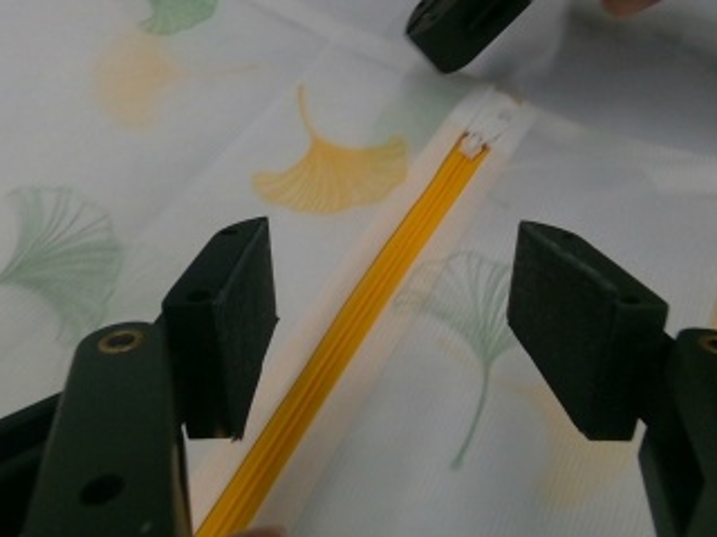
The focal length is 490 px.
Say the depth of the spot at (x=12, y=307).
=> Roughly 13.9 cm
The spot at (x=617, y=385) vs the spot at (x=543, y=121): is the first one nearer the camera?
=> Yes
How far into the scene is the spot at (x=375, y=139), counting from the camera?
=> Roughly 18.2 cm
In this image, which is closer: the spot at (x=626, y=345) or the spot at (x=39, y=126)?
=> The spot at (x=626, y=345)
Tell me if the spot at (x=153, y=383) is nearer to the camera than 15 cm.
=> Yes
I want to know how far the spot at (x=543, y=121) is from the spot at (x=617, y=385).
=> Roughly 14.1 cm
